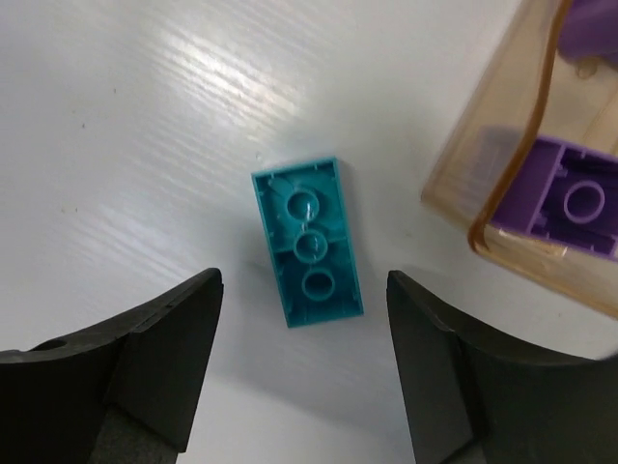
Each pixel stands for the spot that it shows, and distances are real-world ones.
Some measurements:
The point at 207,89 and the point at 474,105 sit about 0.108 m from each other.
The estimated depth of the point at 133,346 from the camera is 0.079 m.
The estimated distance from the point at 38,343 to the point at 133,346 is 0.138 m.
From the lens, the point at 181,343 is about 0.105 m away.
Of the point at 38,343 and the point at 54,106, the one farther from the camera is the point at 38,343.
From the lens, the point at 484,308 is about 0.175 m away.
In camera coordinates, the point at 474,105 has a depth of 0.153 m.
